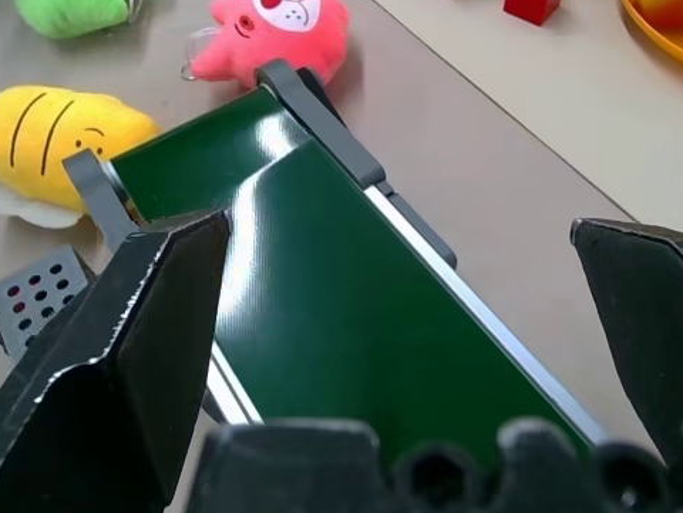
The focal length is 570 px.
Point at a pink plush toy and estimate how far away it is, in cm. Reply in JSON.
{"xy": [282, 16], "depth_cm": 31.7}
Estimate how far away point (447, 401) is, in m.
0.181
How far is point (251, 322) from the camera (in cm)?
19.8
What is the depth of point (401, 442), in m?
0.173
